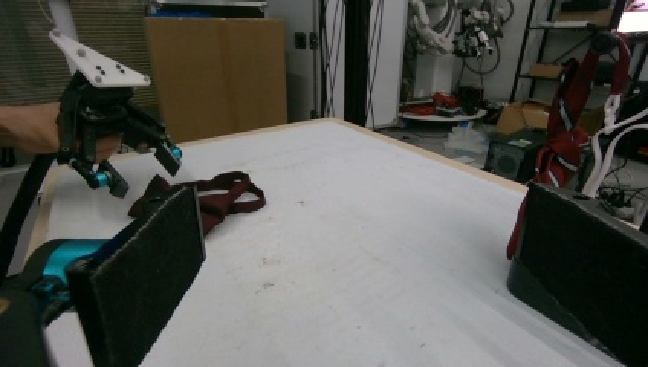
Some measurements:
Query: How far does the spot at (416, 72) lie from the point of view of this shot (meters)? Leave out the unit.
Result: 2.96
Query: What margin of depth does the spot at (430, 38) have over the spot at (283, 147) (meters)? Leave out the unit.
Result: 2.01
Query: Is the spot at (55, 350) further back in the scene than the spot at (358, 83)?
Result: no
Query: 2.8 m: is the spot at (311, 38) farther than that from the camera?
Result: no
Query: Distance of the spot at (292, 132) from camera < 0.39 m?
Result: no
Query: How far would I have to move to get from the spot at (55, 350) to the spot at (358, 83) in a straight line (meters)? Leave out the unit.
Result: 1.39
